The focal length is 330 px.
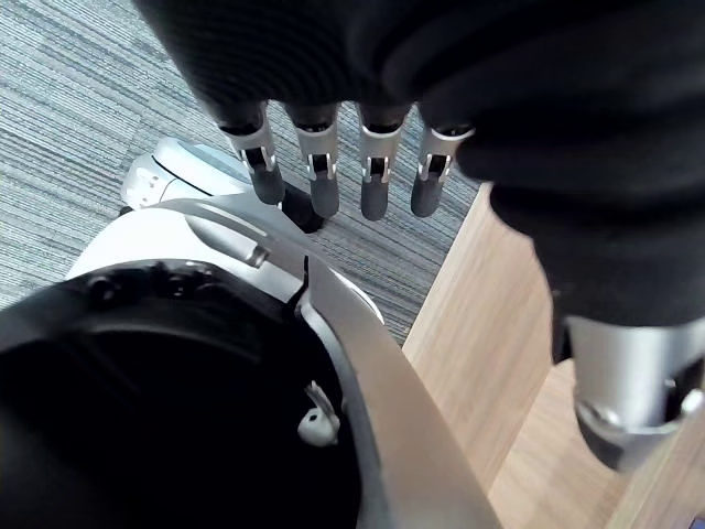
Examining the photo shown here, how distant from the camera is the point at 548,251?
5.3cm

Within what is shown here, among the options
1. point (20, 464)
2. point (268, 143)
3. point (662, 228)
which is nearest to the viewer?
point (662, 228)

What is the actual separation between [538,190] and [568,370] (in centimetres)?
85.5

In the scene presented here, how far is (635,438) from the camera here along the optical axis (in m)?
0.063

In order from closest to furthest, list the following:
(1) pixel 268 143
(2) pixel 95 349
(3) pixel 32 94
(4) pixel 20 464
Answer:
(4) pixel 20 464 → (2) pixel 95 349 → (1) pixel 268 143 → (3) pixel 32 94

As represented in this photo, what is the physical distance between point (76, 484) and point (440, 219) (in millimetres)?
680

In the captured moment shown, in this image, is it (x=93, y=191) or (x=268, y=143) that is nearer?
(x=268, y=143)

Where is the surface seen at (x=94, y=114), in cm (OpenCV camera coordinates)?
(-38.1, -22.5, 47.2)

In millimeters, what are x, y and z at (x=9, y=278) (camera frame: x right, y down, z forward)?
(-509, 7, 474)

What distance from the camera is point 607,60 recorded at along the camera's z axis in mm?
33

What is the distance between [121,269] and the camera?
0.107 m

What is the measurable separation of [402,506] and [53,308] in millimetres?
100

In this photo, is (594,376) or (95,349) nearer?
(594,376)

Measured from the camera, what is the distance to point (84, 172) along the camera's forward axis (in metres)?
0.481

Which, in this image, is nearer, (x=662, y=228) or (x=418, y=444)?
(x=662, y=228)

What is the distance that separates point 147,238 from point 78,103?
506 mm

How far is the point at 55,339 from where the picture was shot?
82mm

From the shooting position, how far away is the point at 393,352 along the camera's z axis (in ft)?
0.357

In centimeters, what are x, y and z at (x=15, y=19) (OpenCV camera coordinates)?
(-45.6, -33.3, 42.0)

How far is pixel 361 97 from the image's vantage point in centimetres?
6.7

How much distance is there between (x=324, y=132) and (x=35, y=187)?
57.2cm

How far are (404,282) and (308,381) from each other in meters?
0.597

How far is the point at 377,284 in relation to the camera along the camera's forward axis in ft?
2.209
